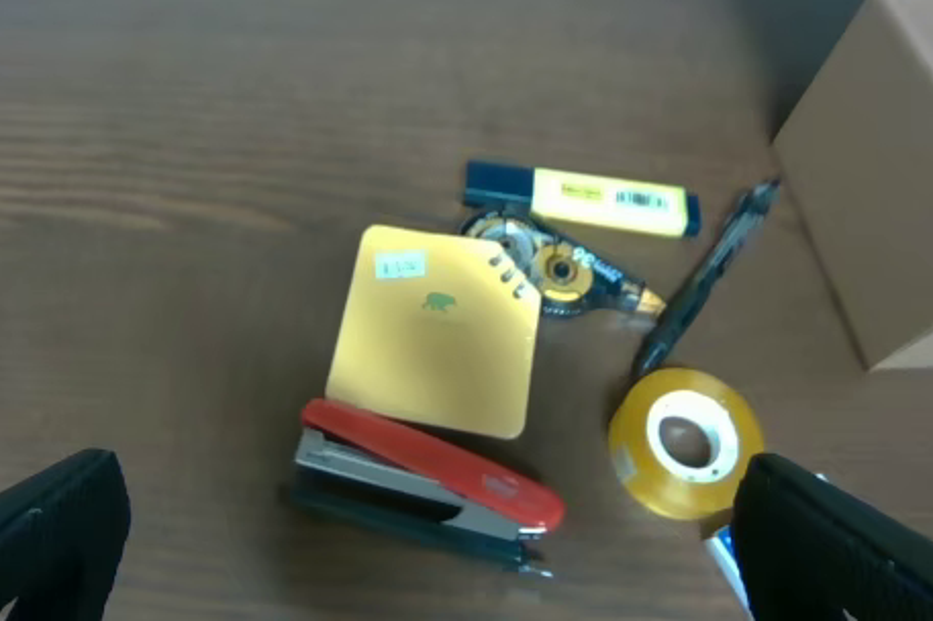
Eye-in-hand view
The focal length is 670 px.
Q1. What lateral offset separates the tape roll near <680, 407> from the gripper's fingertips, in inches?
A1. right 4.0 inches

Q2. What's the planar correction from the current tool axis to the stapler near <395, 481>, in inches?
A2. left 0.4 inches and down 4.2 inches

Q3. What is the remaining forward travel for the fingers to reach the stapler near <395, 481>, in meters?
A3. 0.109 meters

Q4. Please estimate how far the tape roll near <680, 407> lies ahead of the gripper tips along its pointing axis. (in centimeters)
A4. 13.8 centimeters

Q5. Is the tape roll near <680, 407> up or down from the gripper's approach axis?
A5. down

